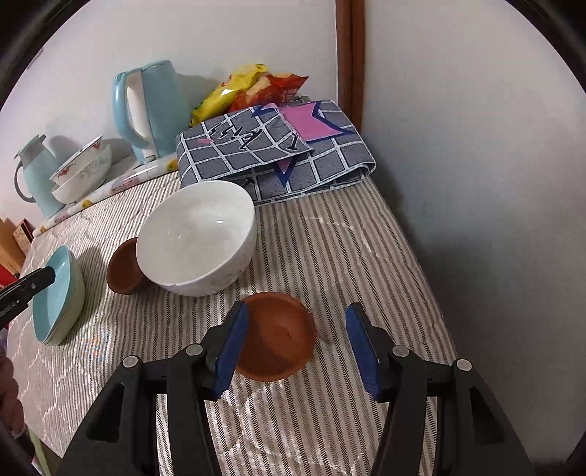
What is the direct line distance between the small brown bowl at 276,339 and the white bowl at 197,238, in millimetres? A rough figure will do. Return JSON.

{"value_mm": 136}

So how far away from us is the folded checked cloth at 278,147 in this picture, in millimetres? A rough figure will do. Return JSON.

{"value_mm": 290}

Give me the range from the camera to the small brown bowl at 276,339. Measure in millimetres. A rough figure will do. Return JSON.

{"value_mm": 169}

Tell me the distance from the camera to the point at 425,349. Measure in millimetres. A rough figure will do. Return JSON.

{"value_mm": 165}

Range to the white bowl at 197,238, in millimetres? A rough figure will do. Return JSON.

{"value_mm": 226}

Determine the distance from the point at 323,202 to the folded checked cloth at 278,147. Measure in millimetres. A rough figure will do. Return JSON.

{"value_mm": 104}

